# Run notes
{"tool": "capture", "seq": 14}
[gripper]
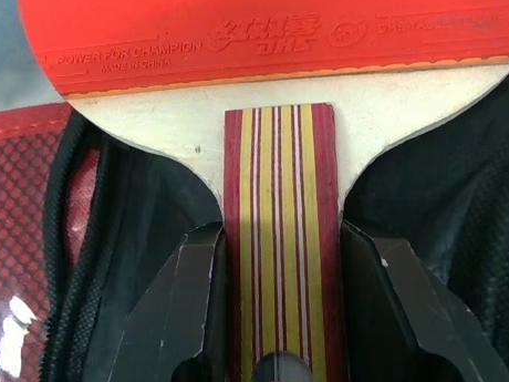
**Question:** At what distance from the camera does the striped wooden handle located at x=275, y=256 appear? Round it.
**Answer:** Approximately 0.08 meters.

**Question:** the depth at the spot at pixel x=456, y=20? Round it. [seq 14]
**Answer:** About 0.10 meters from the camera.

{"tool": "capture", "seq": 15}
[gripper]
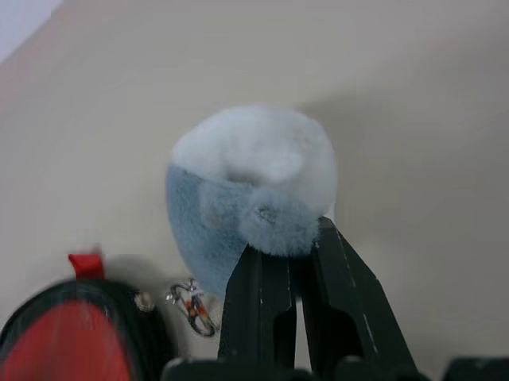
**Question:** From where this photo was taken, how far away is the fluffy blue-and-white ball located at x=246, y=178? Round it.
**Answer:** Looks like 0.09 meters.

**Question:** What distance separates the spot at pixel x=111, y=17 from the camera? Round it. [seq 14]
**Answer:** Roughly 0.11 meters from the viewpoint.

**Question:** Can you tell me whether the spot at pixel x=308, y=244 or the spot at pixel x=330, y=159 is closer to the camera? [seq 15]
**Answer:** The spot at pixel x=308, y=244, I think.

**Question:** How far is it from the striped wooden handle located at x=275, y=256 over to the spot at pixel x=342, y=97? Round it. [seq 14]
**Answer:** It's about 0.04 meters.

